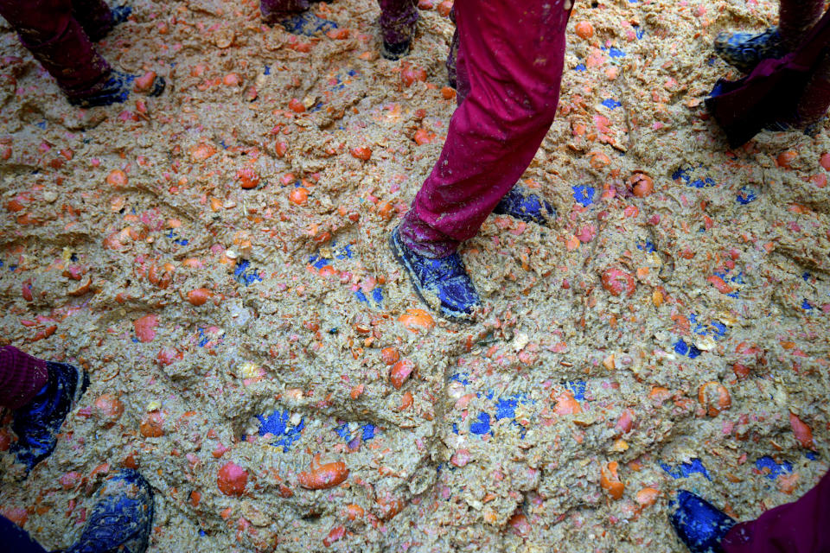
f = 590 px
Input: For a 0.6 ft opening, is the foot in blue shoe located at x=47, y=413 narrow enough?
Output: Yep
